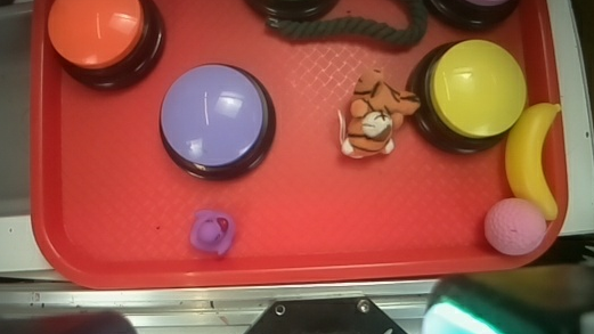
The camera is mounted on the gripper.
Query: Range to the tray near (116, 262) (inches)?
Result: 11.0
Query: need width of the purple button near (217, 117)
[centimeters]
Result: 7.9
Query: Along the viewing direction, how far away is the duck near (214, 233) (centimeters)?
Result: 26.4
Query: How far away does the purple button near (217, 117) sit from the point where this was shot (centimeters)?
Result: 25.4
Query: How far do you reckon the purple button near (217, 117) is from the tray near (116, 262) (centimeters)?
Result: 13.3
